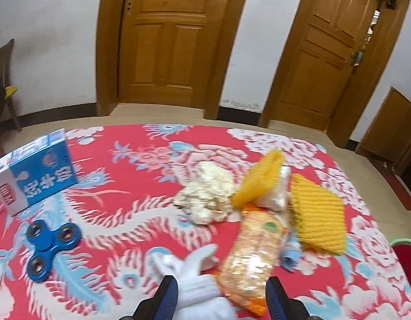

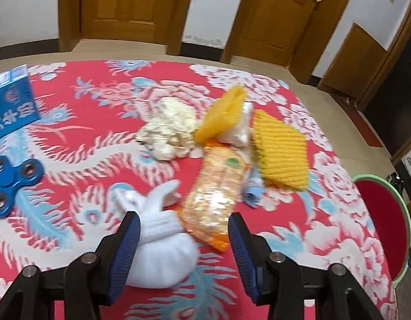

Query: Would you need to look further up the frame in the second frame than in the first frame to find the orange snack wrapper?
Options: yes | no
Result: yes
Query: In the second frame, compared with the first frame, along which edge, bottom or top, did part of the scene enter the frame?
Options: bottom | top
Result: bottom
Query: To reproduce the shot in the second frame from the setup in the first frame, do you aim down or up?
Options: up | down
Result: down
